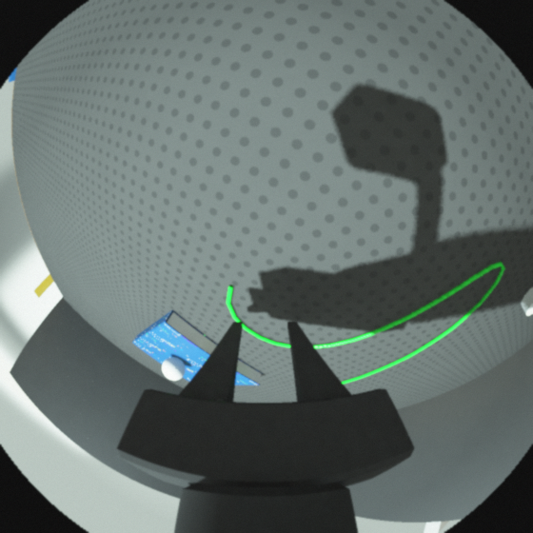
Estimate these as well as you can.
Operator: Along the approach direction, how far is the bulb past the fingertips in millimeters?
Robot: about 45 mm
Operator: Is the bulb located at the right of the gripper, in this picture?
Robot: no
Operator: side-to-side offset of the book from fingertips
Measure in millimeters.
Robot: 89 mm to the left
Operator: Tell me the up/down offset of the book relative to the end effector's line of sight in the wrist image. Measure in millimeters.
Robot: 70 mm down
